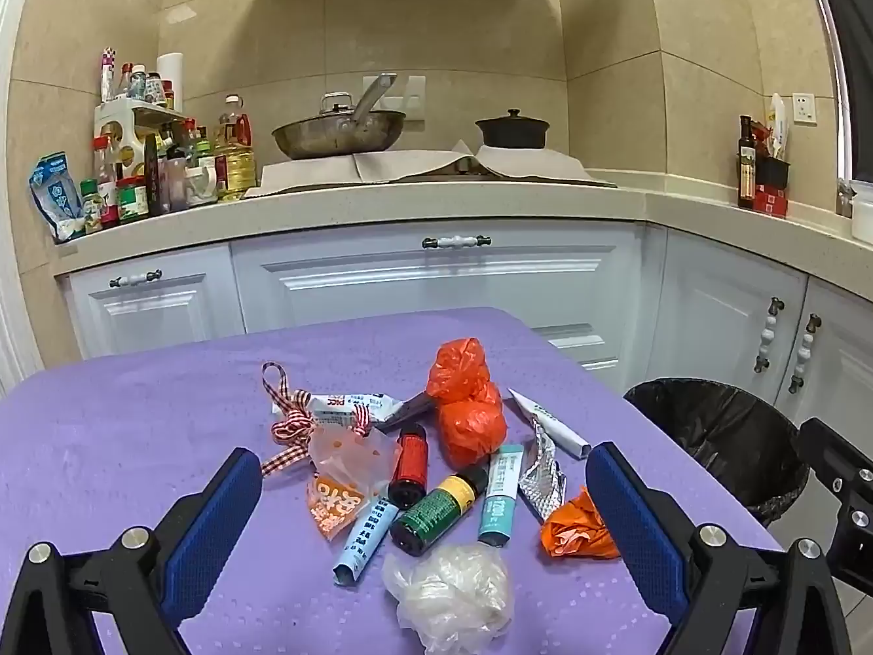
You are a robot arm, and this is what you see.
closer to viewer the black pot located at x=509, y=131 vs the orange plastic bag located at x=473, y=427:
orange plastic bag
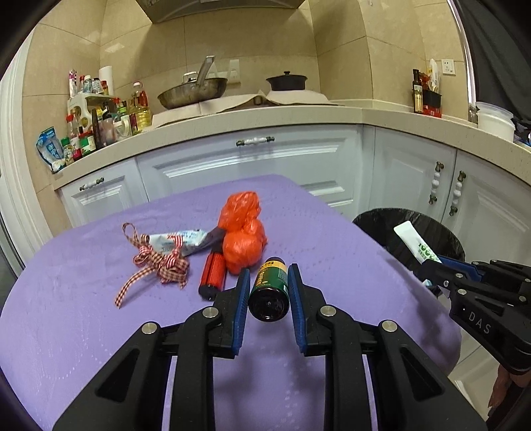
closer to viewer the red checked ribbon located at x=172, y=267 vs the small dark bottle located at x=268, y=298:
small dark bottle
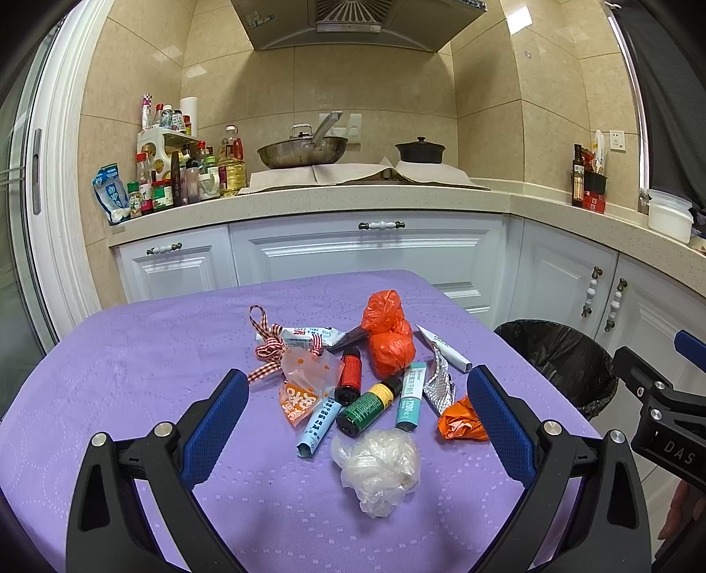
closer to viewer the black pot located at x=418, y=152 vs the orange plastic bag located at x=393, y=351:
orange plastic bag
